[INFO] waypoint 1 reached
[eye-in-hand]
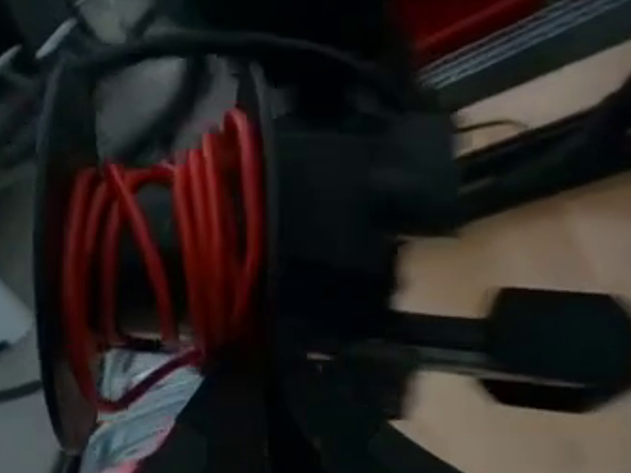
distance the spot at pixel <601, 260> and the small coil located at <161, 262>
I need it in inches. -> 17.2 inches
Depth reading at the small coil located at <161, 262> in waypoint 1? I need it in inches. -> 4.3 inches
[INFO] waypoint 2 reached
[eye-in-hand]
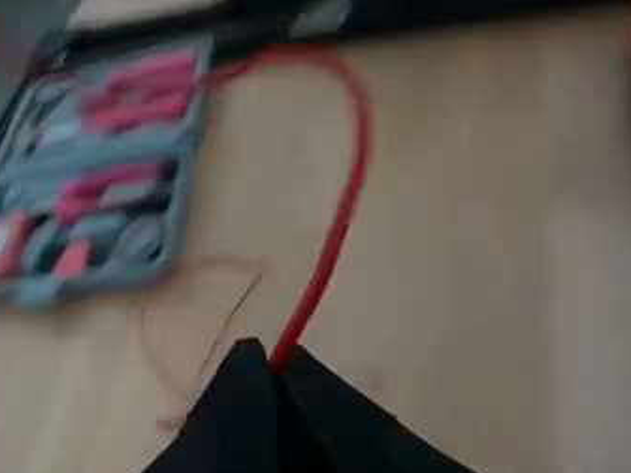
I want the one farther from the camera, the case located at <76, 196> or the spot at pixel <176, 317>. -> the case located at <76, 196>
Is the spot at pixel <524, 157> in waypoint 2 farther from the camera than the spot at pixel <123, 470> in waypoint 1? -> no
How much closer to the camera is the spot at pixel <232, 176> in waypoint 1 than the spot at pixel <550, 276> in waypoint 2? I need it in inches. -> 9.9 inches
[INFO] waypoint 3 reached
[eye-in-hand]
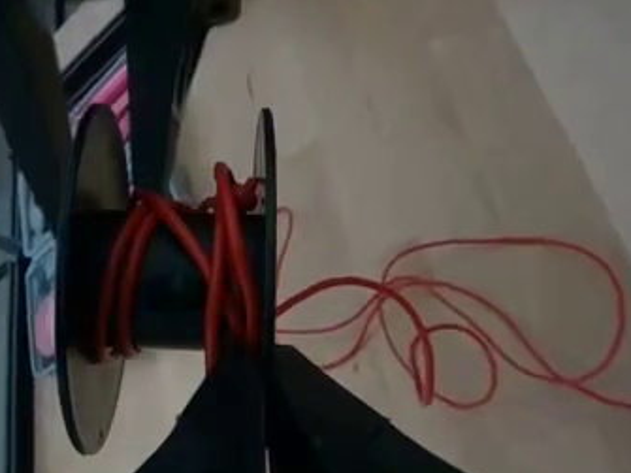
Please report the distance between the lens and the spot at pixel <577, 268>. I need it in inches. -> 11.8 inches
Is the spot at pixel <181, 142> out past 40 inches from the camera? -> no
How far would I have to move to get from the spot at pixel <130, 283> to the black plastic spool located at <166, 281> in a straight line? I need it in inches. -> 0.3 inches
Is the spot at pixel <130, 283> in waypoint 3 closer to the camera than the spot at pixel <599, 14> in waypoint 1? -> yes
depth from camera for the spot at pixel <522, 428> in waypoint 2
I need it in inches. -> 12.4 inches
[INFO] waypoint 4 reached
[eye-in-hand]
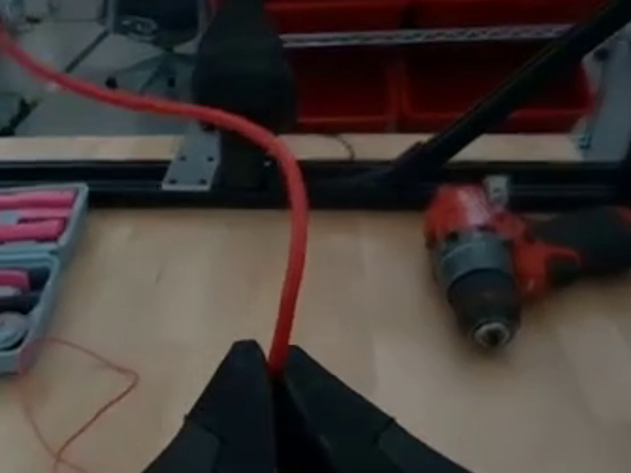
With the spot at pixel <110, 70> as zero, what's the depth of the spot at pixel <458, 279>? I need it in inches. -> -117.0 inches
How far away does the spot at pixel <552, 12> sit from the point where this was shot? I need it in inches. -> 70.8 inches
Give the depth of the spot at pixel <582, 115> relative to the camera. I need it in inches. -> 75.0 inches
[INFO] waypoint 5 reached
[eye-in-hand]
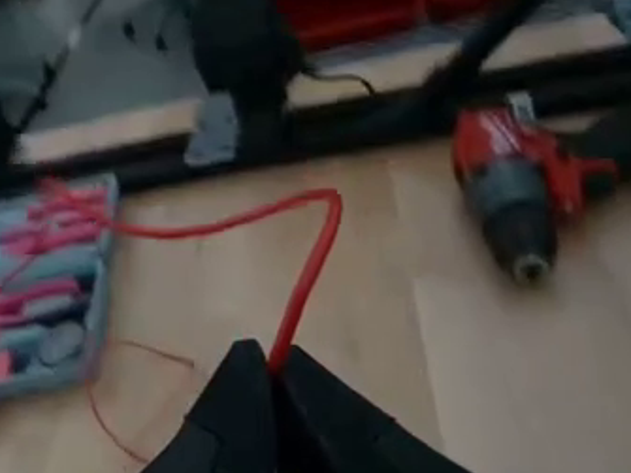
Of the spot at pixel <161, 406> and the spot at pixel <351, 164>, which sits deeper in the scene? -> the spot at pixel <351, 164>
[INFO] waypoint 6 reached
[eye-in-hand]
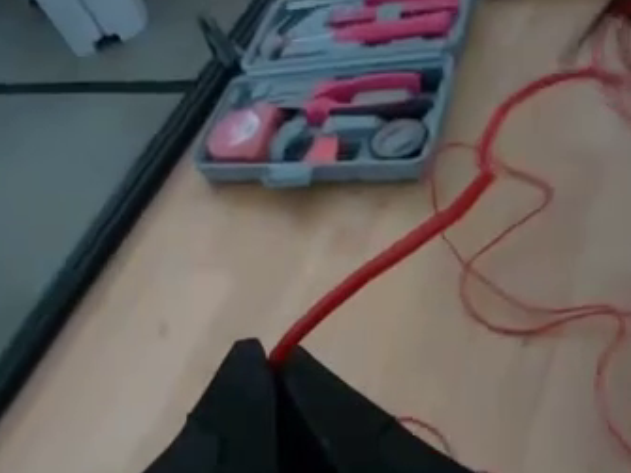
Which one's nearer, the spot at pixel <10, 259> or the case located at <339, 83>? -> the case located at <339, 83>
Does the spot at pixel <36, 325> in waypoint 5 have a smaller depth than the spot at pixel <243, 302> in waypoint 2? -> no
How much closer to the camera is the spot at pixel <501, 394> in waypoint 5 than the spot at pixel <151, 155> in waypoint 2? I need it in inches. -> 4.0 inches
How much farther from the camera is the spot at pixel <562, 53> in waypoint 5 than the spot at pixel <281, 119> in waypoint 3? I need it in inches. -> 7.9 inches
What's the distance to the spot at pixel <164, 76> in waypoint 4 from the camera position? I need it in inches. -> 130.7 inches
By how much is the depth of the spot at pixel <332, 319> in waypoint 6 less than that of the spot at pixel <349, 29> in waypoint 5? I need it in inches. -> 55.0 inches
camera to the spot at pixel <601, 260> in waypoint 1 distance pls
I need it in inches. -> 18.8 inches
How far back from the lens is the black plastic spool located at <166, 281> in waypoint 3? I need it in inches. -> 4.5 inches
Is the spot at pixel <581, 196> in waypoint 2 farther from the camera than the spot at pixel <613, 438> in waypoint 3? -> yes
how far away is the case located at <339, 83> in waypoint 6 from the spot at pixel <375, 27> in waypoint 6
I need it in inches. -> 3.2 inches
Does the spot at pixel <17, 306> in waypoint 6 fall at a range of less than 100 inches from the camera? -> yes
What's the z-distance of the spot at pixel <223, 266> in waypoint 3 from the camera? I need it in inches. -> 4.3 inches
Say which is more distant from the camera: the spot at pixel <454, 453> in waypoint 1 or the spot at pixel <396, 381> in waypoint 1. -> the spot at pixel <454, 453> in waypoint 1
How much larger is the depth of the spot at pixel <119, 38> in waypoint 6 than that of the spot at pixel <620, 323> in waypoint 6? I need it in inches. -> 88.6 inches
